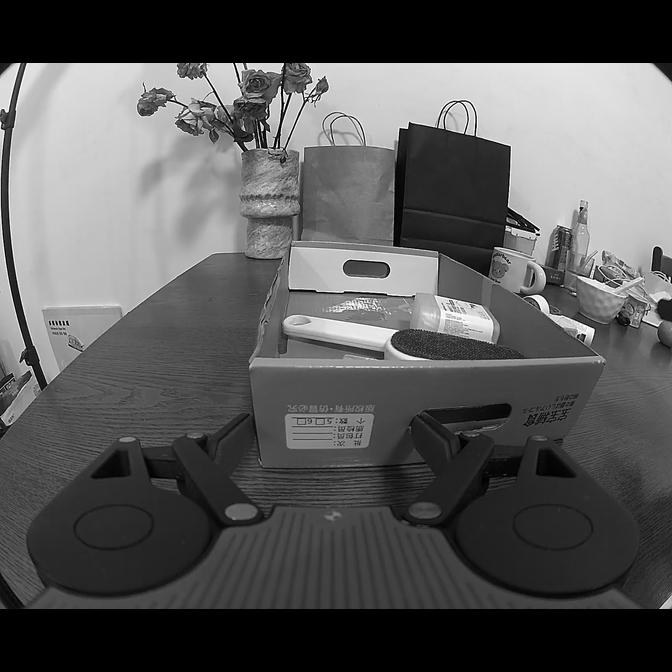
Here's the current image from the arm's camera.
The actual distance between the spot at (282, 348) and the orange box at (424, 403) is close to 16.4 centimeters.
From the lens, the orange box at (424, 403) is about 14.8 centimeters away.
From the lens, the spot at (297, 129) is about 61.4 centimeters away.
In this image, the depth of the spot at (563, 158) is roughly 61.8 centimeters.
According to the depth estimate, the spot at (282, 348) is 28.2 centimeters from the camera.
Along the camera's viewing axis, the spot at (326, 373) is 13.4 centimeters out.
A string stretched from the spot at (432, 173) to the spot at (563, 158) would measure 50.8 centimeters.
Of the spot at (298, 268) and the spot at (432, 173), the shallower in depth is the spot at (298, 268).
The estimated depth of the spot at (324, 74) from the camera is 54.6 centimeters.
